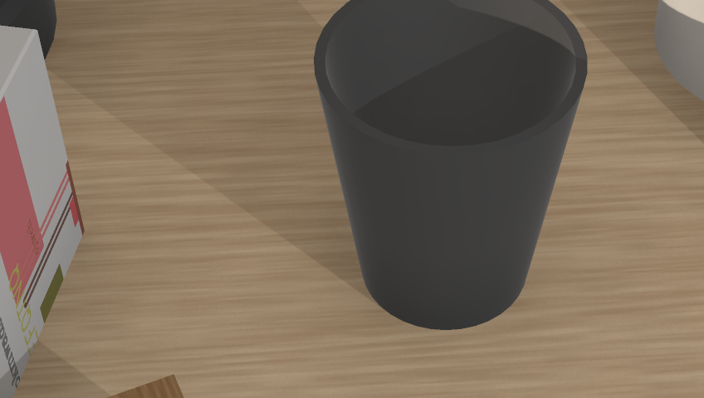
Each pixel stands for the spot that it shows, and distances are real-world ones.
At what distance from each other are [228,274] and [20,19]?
4.51 inches

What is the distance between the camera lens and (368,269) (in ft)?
1.410

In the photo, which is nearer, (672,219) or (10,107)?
(10,107)

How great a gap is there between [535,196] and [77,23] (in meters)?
0.208

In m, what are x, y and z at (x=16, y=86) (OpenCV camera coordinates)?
(-0.088, -0.029, 0.393)

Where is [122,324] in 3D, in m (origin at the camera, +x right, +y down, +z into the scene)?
(-0.067, 0.037, 0.438)

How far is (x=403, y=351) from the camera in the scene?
42.8cm

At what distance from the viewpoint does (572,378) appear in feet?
1.379

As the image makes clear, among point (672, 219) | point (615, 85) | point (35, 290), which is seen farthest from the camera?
point (615, 85)

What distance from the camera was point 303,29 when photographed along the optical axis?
0.525 metres

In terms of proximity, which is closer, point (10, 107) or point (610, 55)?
point (10, 107)

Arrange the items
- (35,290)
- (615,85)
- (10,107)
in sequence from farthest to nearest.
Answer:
(615,85) > (35,290) > (10,107)

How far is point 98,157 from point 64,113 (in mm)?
25

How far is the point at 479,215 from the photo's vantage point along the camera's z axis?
0.388 m

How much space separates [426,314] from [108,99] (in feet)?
0.473

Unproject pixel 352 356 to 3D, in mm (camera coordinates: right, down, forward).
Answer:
(0, 45, 428)

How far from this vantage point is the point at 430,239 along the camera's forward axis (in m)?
0.396

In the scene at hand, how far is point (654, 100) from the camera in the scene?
49.6 centimetres

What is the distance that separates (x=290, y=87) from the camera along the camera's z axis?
0.505 meters

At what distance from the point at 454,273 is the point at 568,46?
68mm

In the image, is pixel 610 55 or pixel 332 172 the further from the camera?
pixel 610 55

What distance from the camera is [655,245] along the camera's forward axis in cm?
45.3

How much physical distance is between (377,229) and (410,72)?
0.052 meters
